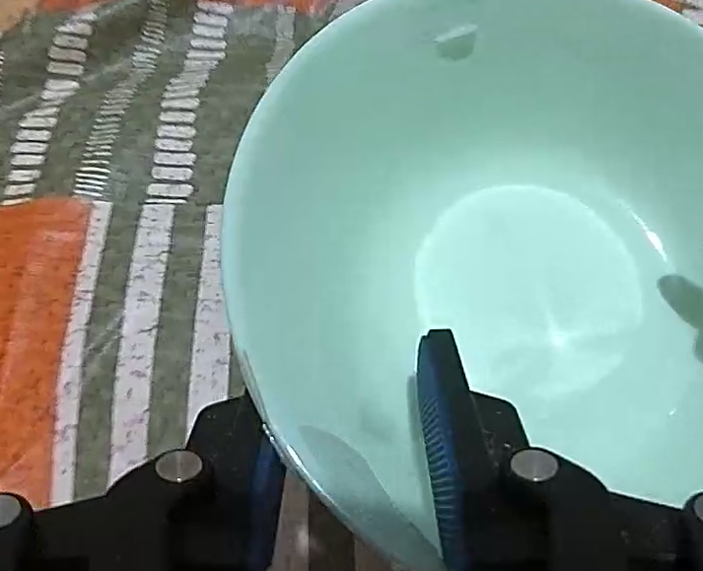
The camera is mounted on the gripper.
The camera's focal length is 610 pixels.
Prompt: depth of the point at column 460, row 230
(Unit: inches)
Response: 6

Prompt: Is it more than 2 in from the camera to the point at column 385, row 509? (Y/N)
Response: Y.

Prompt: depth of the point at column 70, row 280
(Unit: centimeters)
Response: 19

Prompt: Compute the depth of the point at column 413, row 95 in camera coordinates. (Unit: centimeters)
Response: 14

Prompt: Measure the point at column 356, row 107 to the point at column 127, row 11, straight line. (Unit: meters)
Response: 0.17

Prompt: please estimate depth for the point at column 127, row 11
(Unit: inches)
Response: 9

